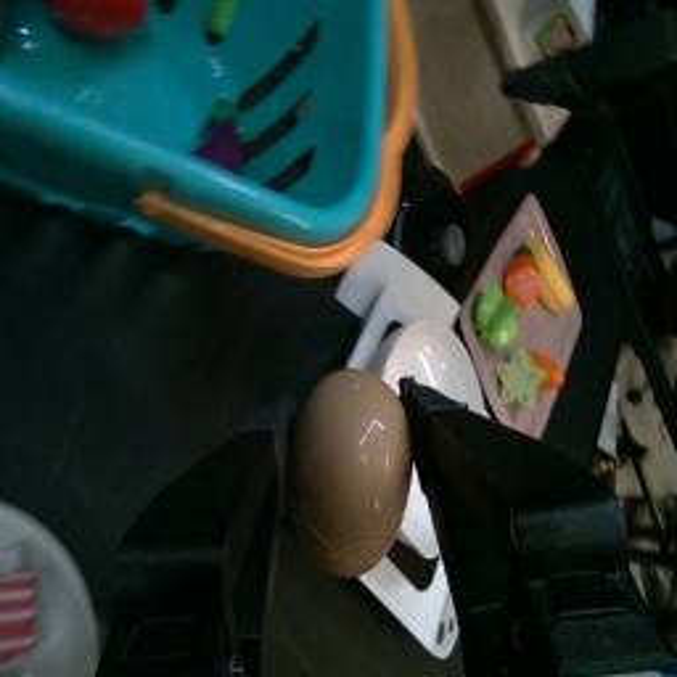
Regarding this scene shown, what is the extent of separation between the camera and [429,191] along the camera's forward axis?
374 millimetres

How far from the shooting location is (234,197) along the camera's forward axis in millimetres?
145

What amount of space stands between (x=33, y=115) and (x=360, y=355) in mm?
212

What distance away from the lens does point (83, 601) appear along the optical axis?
201 mm

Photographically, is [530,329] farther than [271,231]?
Yes

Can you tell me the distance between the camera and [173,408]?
9.96 inches

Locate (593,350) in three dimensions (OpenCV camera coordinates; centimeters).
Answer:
(35.7, 0.9, 57.9)

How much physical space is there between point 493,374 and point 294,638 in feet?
0.917

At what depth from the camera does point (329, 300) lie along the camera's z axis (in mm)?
328

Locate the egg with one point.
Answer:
(345,474)

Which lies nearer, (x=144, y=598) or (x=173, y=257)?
(x=144, y=598)

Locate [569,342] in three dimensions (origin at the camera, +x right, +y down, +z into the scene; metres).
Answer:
(0.303, 0.001, 0.543)

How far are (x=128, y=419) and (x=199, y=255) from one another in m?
0.090

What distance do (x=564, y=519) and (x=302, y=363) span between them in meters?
0.245

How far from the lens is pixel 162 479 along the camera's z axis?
0.246m

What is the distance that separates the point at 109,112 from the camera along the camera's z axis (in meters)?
0.247

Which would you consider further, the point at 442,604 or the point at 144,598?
the point at 442,604

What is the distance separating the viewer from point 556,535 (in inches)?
2.81
